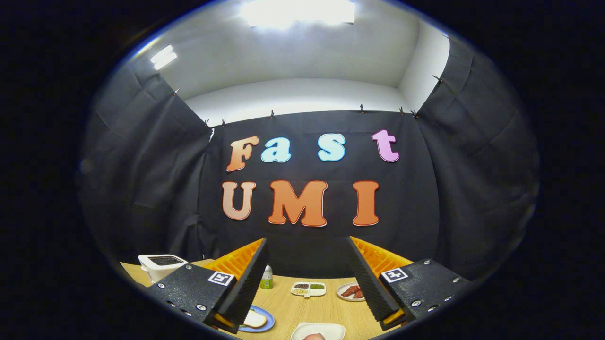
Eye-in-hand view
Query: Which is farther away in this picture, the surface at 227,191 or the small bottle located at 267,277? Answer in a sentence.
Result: It would be the surface at 227,191.
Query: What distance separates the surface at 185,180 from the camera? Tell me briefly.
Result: 101.4 cm from the camera.
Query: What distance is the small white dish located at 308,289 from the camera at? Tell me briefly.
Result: About 52.2 cm.
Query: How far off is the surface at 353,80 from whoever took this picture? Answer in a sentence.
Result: The depth is 186.0 cm.
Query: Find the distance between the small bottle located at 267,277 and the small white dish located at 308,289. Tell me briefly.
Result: 19.8 cm
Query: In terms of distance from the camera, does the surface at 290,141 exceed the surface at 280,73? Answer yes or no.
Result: no
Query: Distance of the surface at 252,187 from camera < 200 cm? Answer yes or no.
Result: yes
